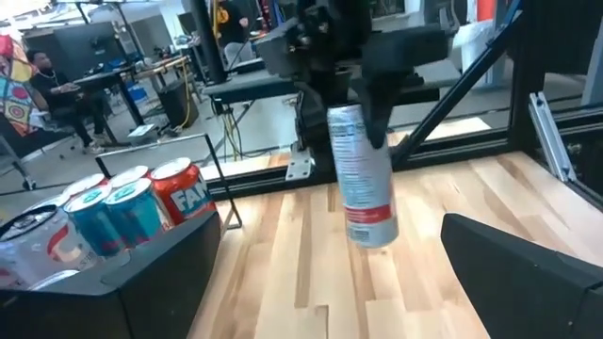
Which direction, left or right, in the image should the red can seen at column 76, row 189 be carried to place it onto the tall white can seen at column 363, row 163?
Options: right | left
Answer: right
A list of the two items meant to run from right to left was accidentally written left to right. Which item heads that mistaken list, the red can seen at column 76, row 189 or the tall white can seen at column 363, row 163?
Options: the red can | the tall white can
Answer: the red can
